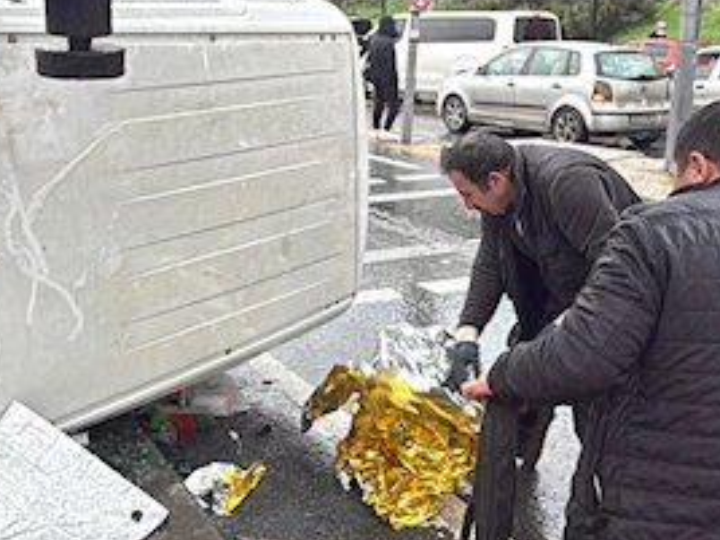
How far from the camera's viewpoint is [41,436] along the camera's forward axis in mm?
2900

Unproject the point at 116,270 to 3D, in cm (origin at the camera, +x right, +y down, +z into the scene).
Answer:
(-82, 0, 317)

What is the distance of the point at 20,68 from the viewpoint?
2787mm

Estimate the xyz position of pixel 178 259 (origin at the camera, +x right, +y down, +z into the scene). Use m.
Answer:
(-0.65, -0.04, 3.40)

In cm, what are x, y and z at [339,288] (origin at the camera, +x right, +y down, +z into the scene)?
(-9, 8, 419)

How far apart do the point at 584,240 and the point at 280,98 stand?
4.27 ft

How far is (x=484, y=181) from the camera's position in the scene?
329cm

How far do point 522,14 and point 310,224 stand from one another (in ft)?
43.6

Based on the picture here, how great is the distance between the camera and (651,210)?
198 cm

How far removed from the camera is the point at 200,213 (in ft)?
11.3

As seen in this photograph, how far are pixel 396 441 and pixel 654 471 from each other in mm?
1910

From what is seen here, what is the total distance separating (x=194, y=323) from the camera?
3.53 meters

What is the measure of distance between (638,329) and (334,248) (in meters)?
2.35

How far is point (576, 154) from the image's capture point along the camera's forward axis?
339 centimetres

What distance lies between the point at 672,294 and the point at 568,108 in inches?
484

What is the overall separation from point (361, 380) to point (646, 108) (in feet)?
34.4

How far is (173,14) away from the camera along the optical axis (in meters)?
3.24

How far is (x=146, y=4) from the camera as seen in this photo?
10.8 feet
